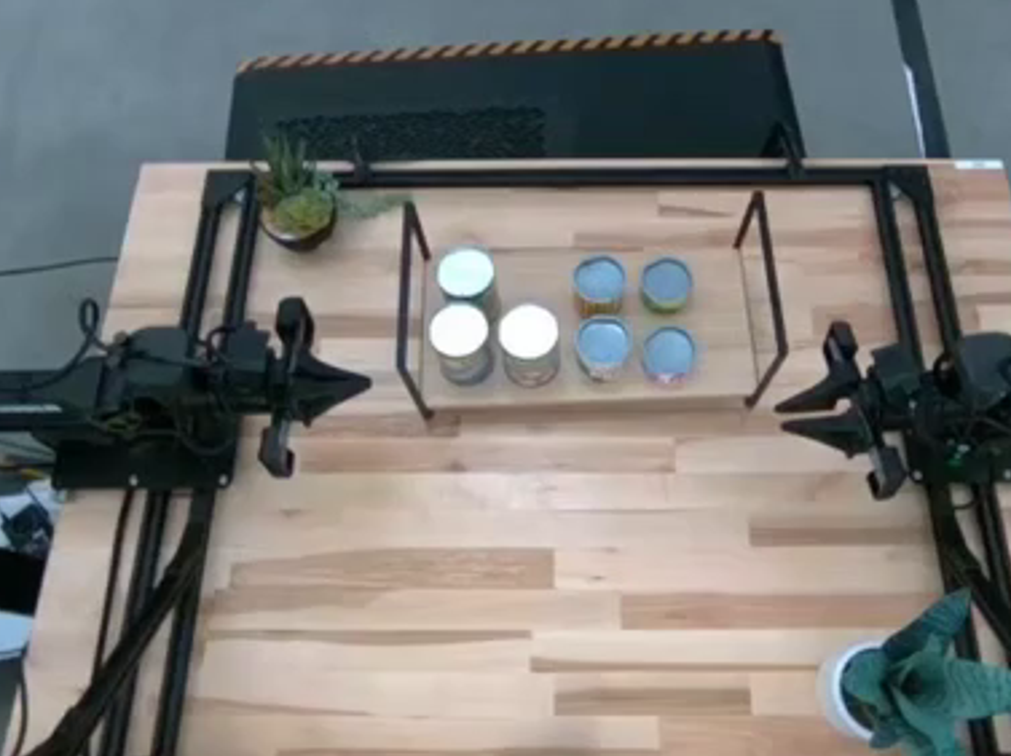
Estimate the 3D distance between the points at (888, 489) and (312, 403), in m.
0.57
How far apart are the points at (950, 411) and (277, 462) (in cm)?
65.6
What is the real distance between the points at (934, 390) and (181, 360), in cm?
72.5
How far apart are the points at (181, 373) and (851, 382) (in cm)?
65.6
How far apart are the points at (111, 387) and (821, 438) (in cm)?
71.4
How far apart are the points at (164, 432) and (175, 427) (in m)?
0.01
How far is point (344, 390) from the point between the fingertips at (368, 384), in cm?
2.6
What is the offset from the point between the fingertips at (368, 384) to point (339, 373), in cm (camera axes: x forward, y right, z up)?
-0.4, -2.9, 1.1
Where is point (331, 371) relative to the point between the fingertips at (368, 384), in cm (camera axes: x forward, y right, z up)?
-0.5, -3.8, 1.4
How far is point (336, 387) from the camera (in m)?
0.87
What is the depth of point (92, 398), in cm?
85.1
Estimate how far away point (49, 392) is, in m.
0.86
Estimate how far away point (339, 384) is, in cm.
87.1
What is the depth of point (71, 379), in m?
0.86
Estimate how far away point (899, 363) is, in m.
0.80
